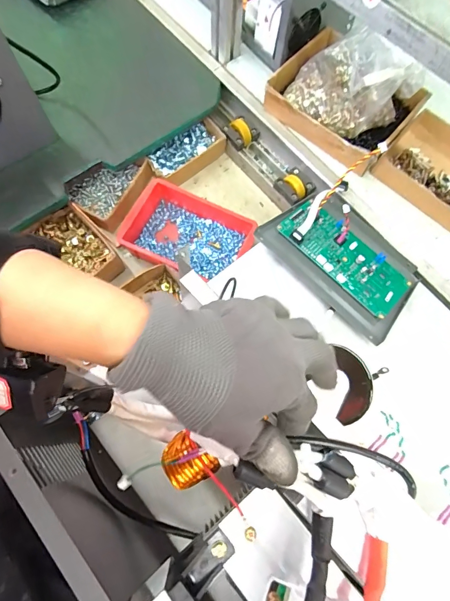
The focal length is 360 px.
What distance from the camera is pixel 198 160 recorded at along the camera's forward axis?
2.164 feet

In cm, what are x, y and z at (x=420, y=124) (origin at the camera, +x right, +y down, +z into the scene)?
(33.5, -30.3, 61.9)

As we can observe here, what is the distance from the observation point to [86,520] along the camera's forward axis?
0.339m

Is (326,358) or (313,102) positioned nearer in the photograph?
(326,358)

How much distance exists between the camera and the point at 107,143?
656mm

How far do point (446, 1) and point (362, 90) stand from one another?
440 mm

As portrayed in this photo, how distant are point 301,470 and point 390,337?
0.340 meters

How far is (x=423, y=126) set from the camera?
620mm

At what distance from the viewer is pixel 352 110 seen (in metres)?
0.569

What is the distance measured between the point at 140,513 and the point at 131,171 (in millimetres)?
556

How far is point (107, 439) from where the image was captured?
0.470 m

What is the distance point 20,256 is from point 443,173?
661mm

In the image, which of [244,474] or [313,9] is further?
[313,9]

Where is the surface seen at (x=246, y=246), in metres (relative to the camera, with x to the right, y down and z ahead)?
(0.034, -0.088, 0.586)

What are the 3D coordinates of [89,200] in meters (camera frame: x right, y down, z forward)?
(-0.247, -0.182, 0.659)

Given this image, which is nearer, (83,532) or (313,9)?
(83,532)

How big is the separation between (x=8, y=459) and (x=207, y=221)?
1.610 ft

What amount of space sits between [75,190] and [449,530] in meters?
0.707

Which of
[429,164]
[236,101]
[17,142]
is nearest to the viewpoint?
[17,142]

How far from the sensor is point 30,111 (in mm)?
524

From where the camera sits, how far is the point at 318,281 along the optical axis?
0.536 meters

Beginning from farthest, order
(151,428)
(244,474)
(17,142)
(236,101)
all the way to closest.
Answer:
(236,101) > (17,142) > (151,428) > (244,474)

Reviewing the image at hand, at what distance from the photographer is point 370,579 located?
25.4 cm
